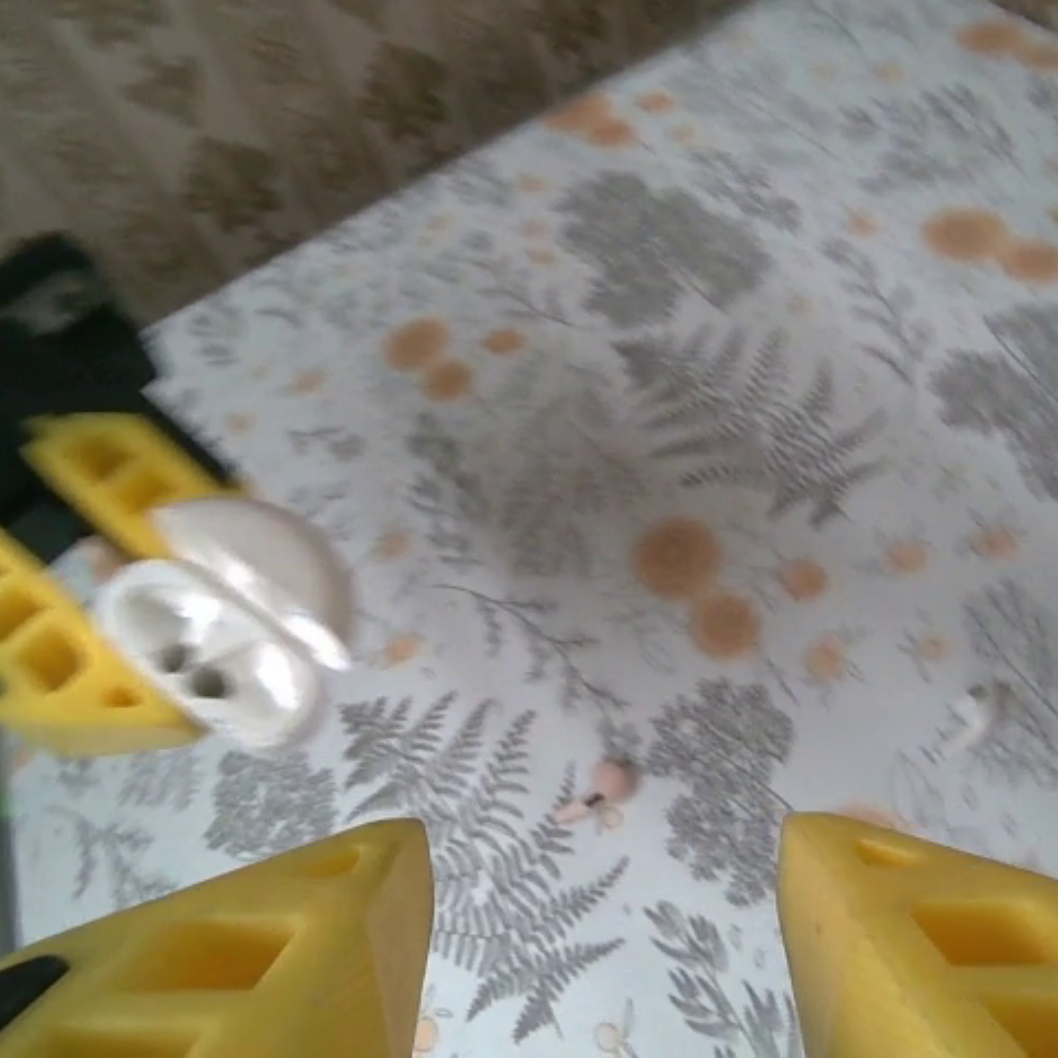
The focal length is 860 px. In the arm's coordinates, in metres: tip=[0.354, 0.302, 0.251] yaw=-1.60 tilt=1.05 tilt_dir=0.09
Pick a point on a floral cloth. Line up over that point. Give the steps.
Floral cloth: pixel (832, 380)
Where the gripper would land: (744, 1028)
Error right in the image ≈ 0.073 m
Error up in the image ≈ 0.272 m
Image right, in the arm's axes = (cos(yaw), sin(yaw)) = (cos(-1.60), sin(-1.60)) = (-0.029, -1.000)
Image up, in the arm's axes = (-sin(yaw), cos(yaw)) = (1.000, -0.029)
Move = error right * image right + error up * image up = 0.073 * (-0.029, -1.000) + 0.272 * (1.000, -0.029) = (0.270, -0.081) m
New position = tip + move = (0.354, 0.302) + (0.270, -0.081) = (0.624, 0.221) m
Length of the move = sqrt(0.270^2 + (-0.081)^2) = 0.282 m
Lined up already (within 0.02 m)? 0.282 >= 0.02, so no
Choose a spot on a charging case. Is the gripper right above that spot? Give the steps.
Charging case: pixel (239, 622)
Where the gripper would land: (744, 1028)
Error right in the image ≈ -0.079 m
Error up in the image ≈ 0.058 m
Image right, in the arm's axes = (cos(yaw), sin(yaw)) = (cos(-1.60), sin(-1.60)) = (-0.029, -1.000)
Image up, in the arm's axes = (-sin(yaw), cos(yaw)) = (1.000, -0.029)
Move = error right * image right + error up * image up = -0.079 * (-0.029, -1.000) + 0.058 * (1.000, -0.029) = (0.060, 0.077) m
New position = tip + move = (0.354, 0.302) + (0.060, 0.077) = (0.414, 0.379) m
Length of the move = sqrt(0.060^2 + 0.077^2) = 0.098 m
Lined up (within 0.02 m)? 0.098 >= 0.02, so no
